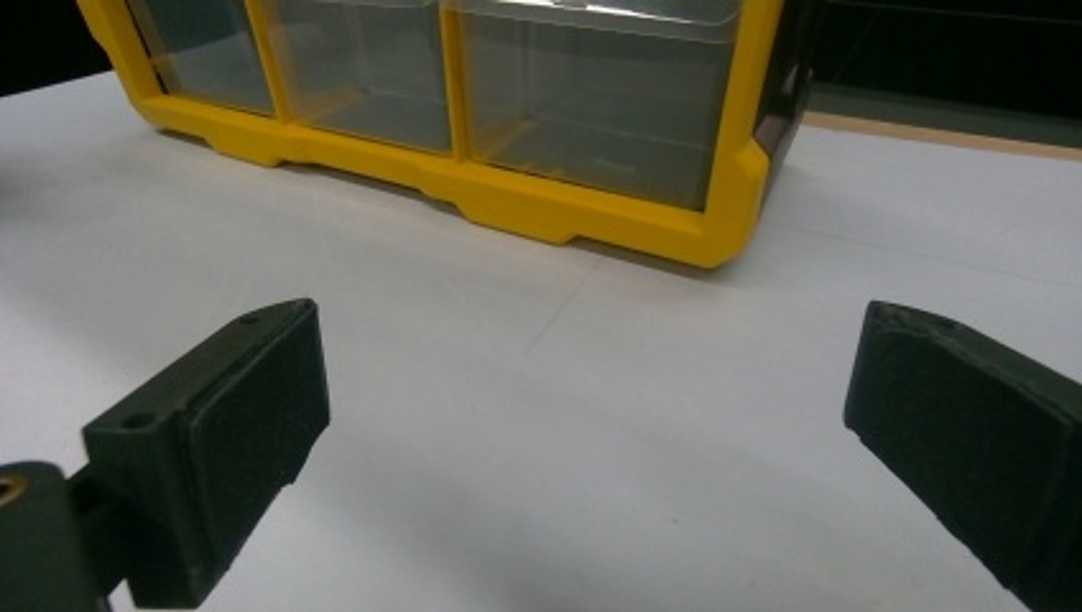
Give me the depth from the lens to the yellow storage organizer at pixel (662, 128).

8.3 inches

